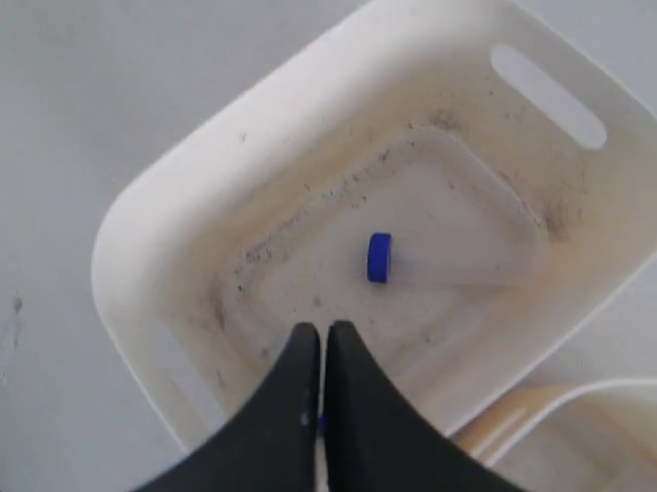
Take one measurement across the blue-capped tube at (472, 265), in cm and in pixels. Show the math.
Actual size ≈ 11.4 cm
Edge pixels: (368, 256), (541, 272)
Apparent size = sqrt((541 - 368)^2 + (272 - 256)^2) = 174 px
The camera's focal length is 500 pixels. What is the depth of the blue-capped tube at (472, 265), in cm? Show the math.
Distance from the camera = focal length * actual size / apparent size = 500 * 11.4 / 174 = 32.8 cm
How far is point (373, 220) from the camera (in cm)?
36.2
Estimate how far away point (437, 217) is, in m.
0.36
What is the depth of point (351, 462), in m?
0.07
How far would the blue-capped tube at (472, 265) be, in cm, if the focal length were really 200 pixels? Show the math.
Distance from the camera = focal length * actual size / apparent size = 200 * 11.4 / 174 = 13.1 cm
